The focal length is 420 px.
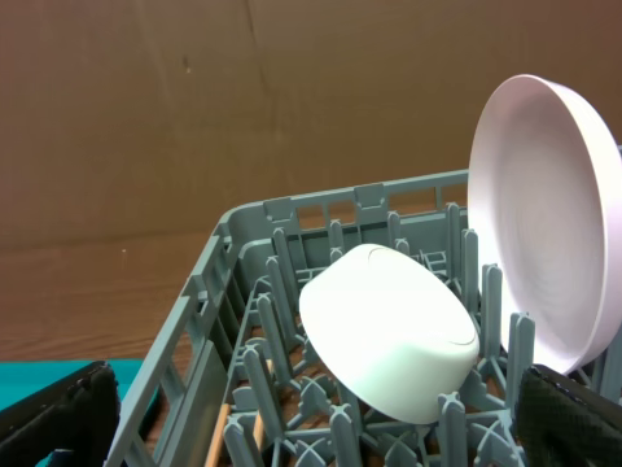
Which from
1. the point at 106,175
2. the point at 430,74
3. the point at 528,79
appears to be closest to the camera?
the point at 528,79

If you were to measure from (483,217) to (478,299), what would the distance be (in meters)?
0.068

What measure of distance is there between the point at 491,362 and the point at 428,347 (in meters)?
0.114

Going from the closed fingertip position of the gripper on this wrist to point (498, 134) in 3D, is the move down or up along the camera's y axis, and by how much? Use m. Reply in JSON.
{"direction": "up", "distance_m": 0.108}

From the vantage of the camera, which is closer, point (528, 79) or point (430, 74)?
point (528, 79)

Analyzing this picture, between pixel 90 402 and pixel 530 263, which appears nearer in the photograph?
pixel 90 402

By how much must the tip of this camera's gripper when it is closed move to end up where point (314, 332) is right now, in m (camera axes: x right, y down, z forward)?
(0.001, 0.022, 0.146)

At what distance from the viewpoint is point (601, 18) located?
48.6 centimetres

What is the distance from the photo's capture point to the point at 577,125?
0.629ft

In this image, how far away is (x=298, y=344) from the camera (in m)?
0.374

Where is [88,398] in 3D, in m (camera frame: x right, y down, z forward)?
(-0.044, 0.033, 0.084)

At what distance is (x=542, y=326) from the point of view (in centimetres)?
27.4

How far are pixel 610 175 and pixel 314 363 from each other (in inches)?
9.90

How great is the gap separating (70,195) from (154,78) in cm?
25.0

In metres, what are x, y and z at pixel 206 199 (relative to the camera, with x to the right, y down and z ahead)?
(-0.160, -0.053, 0.651)

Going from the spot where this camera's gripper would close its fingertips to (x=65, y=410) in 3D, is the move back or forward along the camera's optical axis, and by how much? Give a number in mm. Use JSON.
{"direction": "back", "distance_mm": 18}

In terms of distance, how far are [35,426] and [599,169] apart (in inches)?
8.45

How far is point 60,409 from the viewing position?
7.5cm

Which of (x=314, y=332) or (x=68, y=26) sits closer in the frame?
(x=314, y=332)

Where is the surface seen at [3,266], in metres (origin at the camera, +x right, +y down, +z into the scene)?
(-0.509, 0.055, 0.698)

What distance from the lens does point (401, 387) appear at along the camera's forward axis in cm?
22.2

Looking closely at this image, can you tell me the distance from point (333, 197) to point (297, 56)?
227 mm

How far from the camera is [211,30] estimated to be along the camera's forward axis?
542 millimetres

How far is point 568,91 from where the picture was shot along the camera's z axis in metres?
0.207

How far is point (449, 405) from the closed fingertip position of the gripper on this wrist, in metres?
0.120

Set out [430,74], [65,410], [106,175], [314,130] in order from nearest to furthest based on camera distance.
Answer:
[65,410]
[430,74]
[314,130]
[106,175]

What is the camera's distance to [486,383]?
0.995 ft
